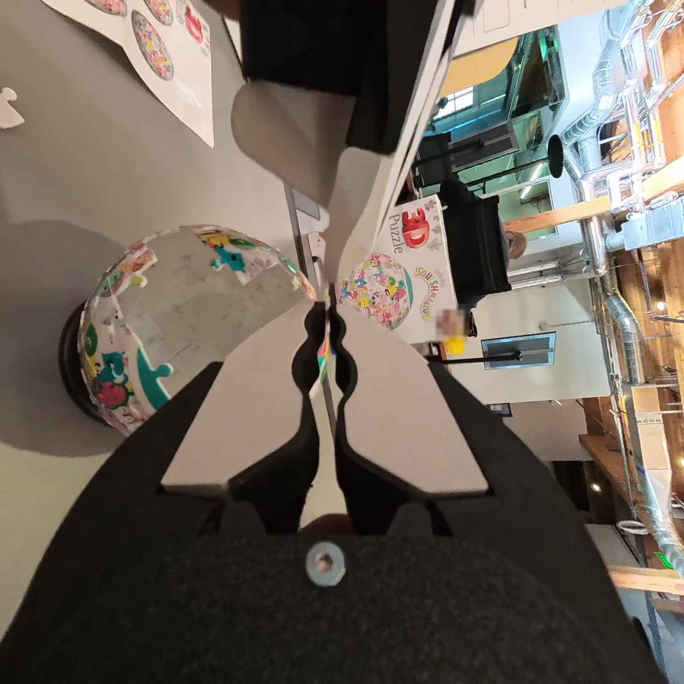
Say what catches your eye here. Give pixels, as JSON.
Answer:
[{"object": "dark ring stand", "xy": [72, 370]}]

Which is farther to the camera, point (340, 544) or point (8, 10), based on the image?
point (8, 10)

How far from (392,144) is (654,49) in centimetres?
565.4

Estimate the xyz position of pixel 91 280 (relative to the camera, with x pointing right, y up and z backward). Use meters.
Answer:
(-0.153, 0.037, -0.195)

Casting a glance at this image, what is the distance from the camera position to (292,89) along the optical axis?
100mm

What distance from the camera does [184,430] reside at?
73mm

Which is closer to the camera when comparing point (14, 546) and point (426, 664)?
point (426, 664)

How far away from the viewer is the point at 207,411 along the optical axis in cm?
7.8

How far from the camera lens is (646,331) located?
4.959m

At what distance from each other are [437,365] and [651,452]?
20.560ft

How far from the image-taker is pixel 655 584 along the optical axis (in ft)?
14.040

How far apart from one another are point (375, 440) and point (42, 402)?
185 millimetres

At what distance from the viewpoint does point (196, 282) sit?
0.140 meters

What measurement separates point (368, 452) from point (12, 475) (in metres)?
0.182

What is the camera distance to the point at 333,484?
463 mm

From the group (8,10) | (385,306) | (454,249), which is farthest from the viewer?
(454,249)

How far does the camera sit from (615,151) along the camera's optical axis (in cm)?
470.3

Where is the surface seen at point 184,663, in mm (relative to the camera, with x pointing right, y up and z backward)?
(-19, -39, -40)
